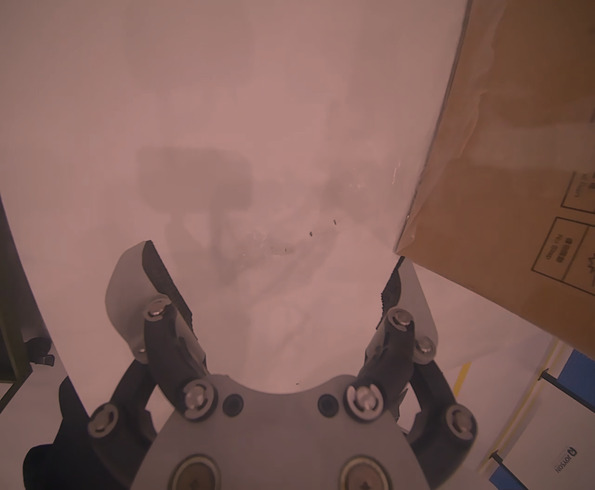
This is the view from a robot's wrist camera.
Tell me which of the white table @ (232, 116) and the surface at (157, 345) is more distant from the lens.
The white table @ (232, 116)
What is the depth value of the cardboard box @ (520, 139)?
Approximately 12.6 cm
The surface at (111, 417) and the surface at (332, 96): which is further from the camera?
The surface at (332, 96)
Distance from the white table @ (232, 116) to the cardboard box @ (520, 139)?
Approximately 18.1 cm
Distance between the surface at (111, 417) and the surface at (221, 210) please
Approximately 12.4 cm
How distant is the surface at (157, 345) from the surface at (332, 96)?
Approximately 17.7 cm
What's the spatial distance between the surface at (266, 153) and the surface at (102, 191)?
Approximately 10.7 cm
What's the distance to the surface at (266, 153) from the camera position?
Approximately 15.3 cm
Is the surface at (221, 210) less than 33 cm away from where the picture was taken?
Yep
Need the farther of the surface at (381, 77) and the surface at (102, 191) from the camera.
The surface at (381, 77)
